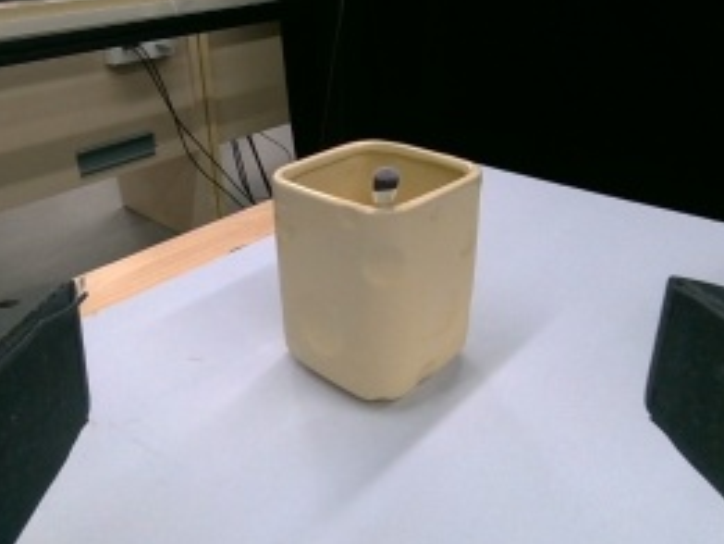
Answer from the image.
(1) How far away from the viewer does point (614, 412) sit, in inches? No need to be exact. Number only.
Solution: 12
(2) Tell me the distance from the viewpoint to point (434, 351). [inches] No need to be exact. Number only.
Solution: 12
(3) Can you tell me which is farther away, point (212, 54) or point (145, 387)?
Solution: point (212, 54)
(4) By what amount is point (212, 92) deeper than point (411, 184), in inches? No need to be exact. Number only.
Solution: 50
